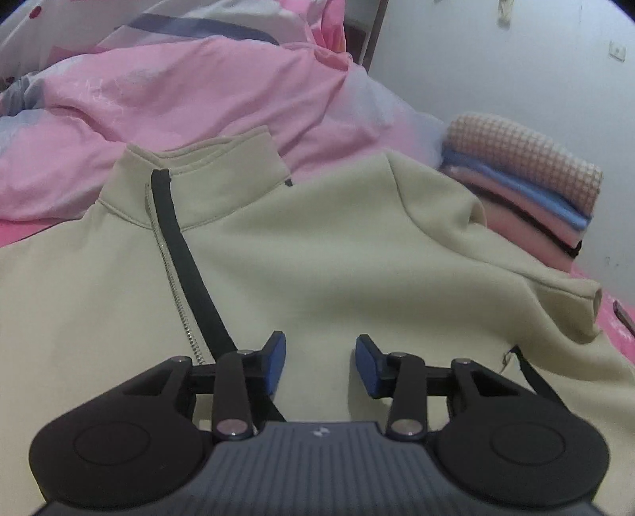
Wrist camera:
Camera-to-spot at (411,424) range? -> around 63mm
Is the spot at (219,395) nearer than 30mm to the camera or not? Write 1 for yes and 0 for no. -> 0
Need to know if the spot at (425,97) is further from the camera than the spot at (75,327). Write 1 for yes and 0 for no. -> 1
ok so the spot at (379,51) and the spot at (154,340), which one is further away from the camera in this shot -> the spot at (379,51)
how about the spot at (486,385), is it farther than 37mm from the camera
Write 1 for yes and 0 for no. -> 1
